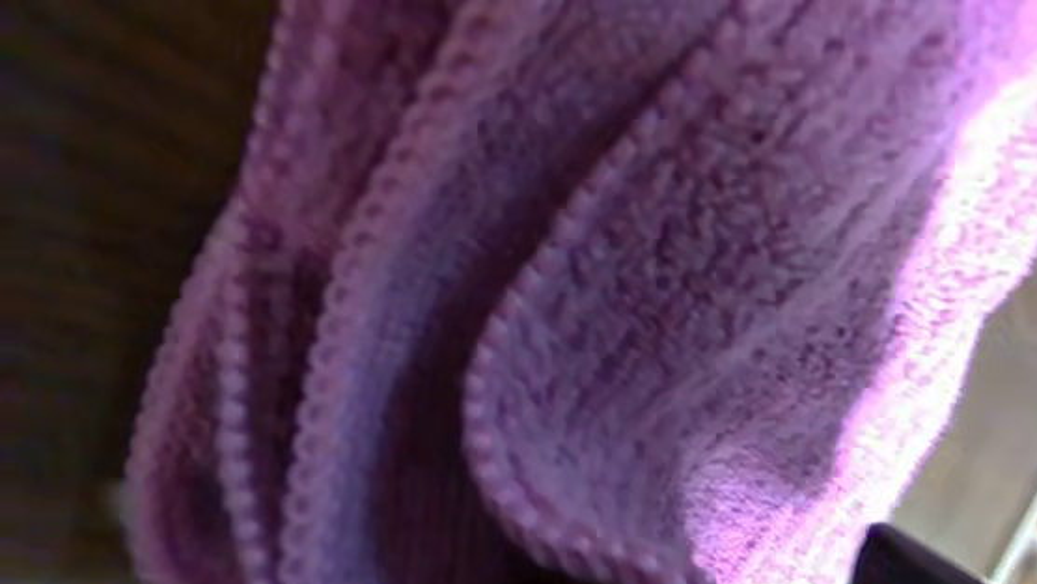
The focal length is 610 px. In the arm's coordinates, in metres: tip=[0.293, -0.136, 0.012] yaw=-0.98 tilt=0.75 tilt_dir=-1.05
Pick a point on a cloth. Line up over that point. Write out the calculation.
Cloth: pixel (709, 280)
Where the gripper would land: (502, 469)
Error right in the picture ≈ 0.013 m
Error up in the picture ≈ 0.045 m
Picture right, in the arm's axes = (cos(yaw), sin(yaw)) = (cos(-0.98), sin(-0.98)) = (0.557, -0.830)
Picture up, in the arm's axes = (-sin(yaw), cos(yaw)) = (0.830, 0.557)
Move = error right · picture right + error up · picture up = 0.013 · (0.557, -0.830) + 0.045 · (0.830, 0.557) = (0.045, 0.014) m
Goal = tip + move = (0.293, -0.136) + (0.045, 0.014) = (0.338, -0.122) m
Length of the move = √(0.045² + 0.014²) = 0.047 m
Lined up to begin with (within 0.02 m)? 0.047 ≥ 0.02, so no
